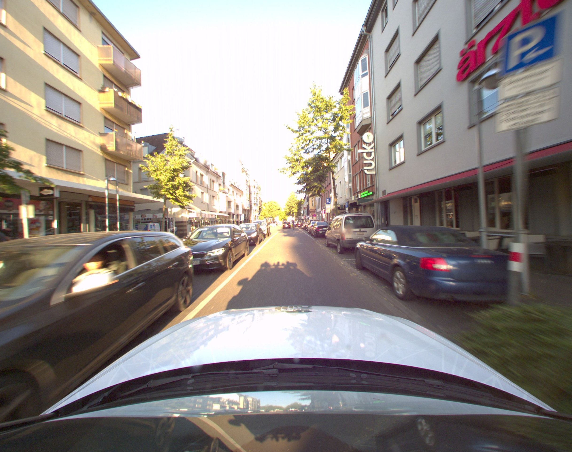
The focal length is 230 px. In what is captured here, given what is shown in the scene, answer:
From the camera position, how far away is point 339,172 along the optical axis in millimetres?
29552

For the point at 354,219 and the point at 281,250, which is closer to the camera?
the point at 354,219

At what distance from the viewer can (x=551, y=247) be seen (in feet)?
18.9

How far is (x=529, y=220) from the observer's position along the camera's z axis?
6215 mm

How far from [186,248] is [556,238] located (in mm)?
8768

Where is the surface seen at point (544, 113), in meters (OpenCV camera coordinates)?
(2.56, -1.10, 2.17)

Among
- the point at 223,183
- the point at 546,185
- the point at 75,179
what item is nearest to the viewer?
the point at 546,185

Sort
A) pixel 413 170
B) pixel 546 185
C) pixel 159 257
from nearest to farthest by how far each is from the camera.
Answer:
pixel 159 257 < pixel 546 185 < pixel 413 170

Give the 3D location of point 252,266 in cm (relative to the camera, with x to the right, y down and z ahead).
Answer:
(-110, 135, 778)

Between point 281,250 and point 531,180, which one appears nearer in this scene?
point 531,180

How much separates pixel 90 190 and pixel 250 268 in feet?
39.3

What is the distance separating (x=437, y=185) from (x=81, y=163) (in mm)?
19756

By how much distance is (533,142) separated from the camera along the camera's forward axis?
601cm

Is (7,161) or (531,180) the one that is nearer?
(531,180)

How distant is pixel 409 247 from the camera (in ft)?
14.1

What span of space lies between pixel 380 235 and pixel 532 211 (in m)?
4.47

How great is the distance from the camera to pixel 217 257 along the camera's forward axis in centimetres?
674

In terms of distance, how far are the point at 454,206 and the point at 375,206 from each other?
7774 mm

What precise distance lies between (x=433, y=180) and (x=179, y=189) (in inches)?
641

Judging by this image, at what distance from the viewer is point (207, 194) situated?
37044 mm

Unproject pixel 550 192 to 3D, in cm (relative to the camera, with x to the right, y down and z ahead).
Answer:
(675, -84, 566)

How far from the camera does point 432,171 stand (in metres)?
10.4

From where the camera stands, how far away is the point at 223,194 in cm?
4384
